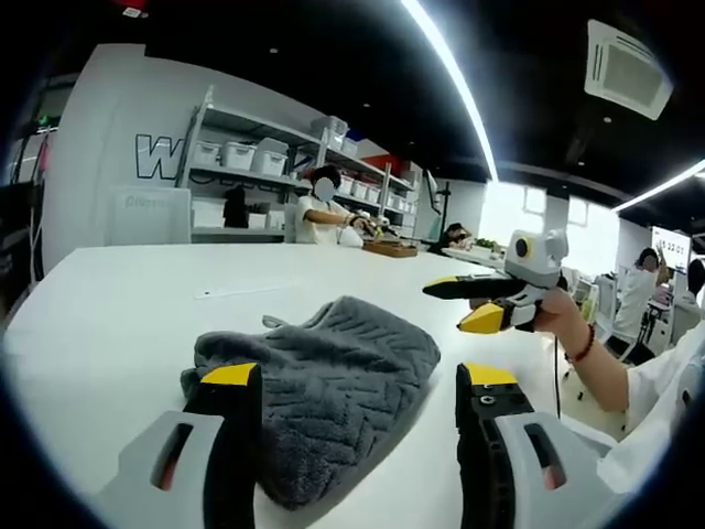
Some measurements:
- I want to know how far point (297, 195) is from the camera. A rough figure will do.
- Around 2.9 m.
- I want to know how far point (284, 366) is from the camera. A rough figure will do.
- Around 0.2 m.
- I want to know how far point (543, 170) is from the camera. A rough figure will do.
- Around 3.5 m.
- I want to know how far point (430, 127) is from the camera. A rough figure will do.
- Around 3.3 m.
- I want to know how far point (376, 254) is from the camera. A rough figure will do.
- Around 1.4 m.
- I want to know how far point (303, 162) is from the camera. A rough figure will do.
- Around 2.9 m.
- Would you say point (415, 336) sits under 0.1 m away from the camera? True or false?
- False.
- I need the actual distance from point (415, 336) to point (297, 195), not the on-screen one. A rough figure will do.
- Approximately 3.0 m.
